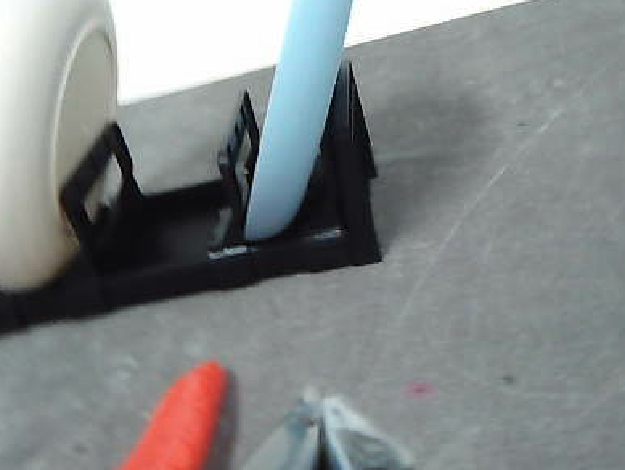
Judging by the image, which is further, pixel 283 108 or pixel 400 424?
pixel 283 108

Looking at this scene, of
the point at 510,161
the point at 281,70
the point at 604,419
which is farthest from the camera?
the point at 510,161

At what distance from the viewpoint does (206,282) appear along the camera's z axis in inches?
16.44

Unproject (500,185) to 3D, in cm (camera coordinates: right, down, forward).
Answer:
(11.3, -2.9, 43.7)

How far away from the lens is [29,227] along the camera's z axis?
1.242ft

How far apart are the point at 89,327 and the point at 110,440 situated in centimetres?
10.6

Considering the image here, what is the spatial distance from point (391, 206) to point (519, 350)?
0.530ft

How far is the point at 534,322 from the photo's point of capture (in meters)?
0.323

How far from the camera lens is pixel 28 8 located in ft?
1.149

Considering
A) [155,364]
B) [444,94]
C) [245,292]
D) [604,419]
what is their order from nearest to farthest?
[604,419] → [155,364] → [245,292] → [444,94]

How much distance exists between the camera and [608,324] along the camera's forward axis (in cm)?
30.9

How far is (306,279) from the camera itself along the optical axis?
0.405 metres

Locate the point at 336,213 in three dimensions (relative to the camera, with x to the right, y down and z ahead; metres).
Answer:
(0.013, -0.012, 0.398)

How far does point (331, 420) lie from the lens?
0.117 metres

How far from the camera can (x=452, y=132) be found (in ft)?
1.701

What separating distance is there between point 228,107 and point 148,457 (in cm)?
48.1

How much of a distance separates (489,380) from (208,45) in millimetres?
576

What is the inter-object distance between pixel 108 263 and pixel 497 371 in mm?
251

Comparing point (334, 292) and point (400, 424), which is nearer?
point (400, 424)

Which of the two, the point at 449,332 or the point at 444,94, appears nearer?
the point at 449,332

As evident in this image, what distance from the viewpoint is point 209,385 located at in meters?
0.323

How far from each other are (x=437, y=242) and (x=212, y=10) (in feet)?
1.516

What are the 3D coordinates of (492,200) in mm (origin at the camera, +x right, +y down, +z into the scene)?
(105, -20, 424)
